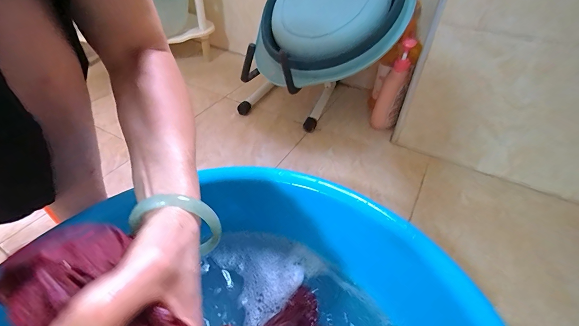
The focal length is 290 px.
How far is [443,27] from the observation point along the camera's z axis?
534 mm

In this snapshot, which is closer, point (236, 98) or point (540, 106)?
point (540, 106)

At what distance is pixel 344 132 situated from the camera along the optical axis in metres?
0.74

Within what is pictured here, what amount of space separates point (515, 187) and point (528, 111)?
0.585 ft

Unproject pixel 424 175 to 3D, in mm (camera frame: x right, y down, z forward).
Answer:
(302, 28, 640)

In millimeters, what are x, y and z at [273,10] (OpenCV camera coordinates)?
(-39, -378, 711)

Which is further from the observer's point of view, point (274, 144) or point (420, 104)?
point (274, 144)

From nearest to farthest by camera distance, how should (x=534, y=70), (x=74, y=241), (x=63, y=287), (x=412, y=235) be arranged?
(x=63, y=287) < (x=74, y=241) < (x=412, y=235) < (x=534, y=70)

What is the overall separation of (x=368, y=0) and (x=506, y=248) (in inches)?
21.84

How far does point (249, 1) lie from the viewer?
3.157ft

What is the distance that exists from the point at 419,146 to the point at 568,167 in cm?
28.1

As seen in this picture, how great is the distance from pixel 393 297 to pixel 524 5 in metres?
0.49

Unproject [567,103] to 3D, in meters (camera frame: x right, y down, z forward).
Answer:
(0.492, -0.105, 0.506)

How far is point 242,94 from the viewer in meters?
0.90

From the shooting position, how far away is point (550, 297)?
0.45 meters

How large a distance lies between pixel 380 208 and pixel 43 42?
13.97 inches

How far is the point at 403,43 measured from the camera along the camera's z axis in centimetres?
64.3

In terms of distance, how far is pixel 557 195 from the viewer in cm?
61.0

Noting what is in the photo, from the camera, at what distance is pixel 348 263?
38.9 centimetres

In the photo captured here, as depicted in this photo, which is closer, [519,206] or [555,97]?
[555,97]

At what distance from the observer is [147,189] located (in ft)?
0.74

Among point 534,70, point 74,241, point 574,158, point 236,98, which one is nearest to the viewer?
point 74,241

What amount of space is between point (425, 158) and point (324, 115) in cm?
27.9
